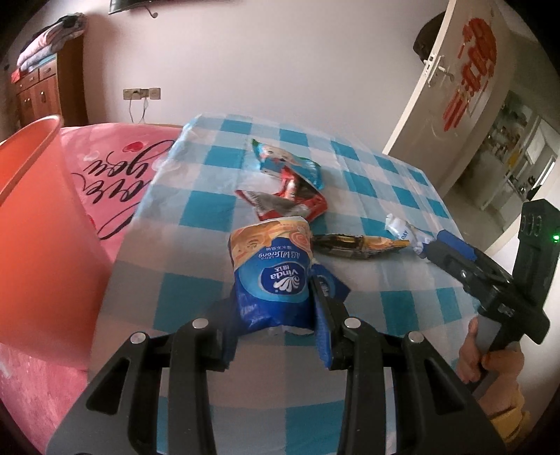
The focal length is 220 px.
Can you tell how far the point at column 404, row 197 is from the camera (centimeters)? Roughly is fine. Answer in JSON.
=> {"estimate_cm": 36}
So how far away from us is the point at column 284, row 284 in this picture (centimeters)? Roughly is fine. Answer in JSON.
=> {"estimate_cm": 9}
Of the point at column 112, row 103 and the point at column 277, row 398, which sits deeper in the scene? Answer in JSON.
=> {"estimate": "point at column 112, row 103"}
